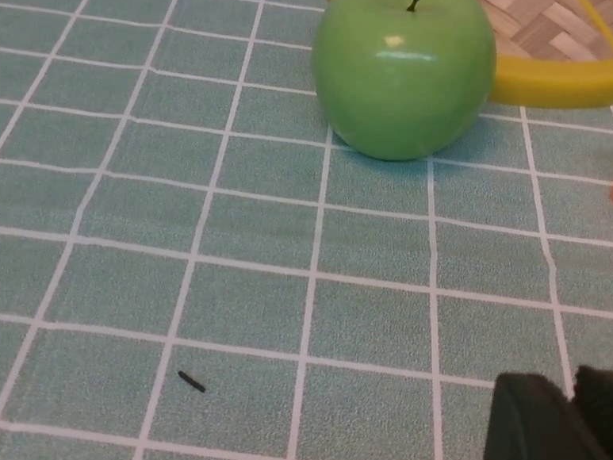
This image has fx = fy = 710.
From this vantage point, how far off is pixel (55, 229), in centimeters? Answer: Somewhere near 27.9 centimeters.
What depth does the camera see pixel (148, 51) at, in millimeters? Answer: Its depth is about 367 millimeters.
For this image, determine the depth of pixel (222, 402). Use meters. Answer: The depth is 0.236 meters.
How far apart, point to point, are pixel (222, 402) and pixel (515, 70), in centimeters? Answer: About 22.6 centimeters apart.
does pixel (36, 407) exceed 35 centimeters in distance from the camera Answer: no
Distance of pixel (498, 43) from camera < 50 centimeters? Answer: yes
